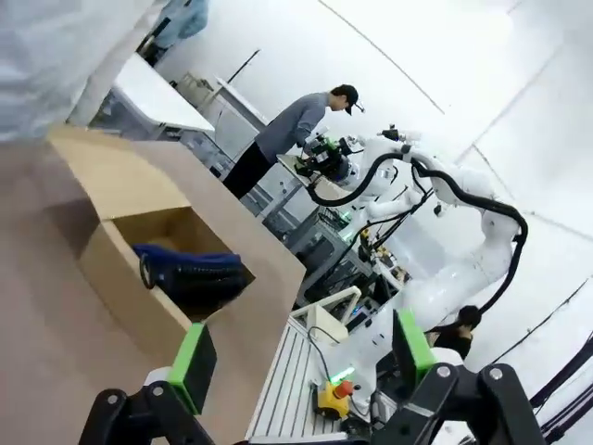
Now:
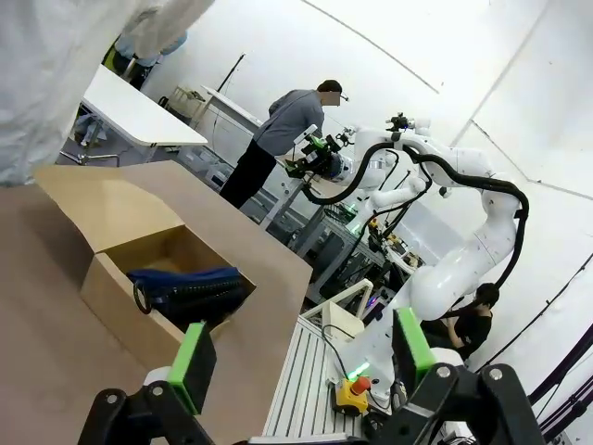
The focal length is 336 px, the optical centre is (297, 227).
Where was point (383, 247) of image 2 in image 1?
[372, 257]
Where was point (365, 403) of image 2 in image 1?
[346, 408]
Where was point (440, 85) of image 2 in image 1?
[447, 107]
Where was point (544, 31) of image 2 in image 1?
[557, 66]
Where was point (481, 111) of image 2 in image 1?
[485, 137]
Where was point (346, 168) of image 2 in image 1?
[353, 173]
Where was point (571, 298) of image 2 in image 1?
[553, 328]
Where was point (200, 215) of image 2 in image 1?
[203, 200]
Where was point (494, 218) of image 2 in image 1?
[492, 239]
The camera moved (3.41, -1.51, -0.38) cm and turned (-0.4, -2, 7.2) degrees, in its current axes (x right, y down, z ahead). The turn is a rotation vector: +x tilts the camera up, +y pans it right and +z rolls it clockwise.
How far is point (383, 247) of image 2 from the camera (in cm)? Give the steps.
Match in image 1: (372, 257)
Lens distortion: small
Without the rotation = (372, 257) rotated by (0.4, 2, -7.2) degrees = (387, 244)
Shift in x = 387 - 383 = 4 px, too small to triangulate
Estimated depth: about 248.1 cm
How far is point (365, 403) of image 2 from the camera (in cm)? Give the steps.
Match in image 1: (346, 408)
Lens distortion: too large to triangulate
Estimated depth: about 75.2 cm
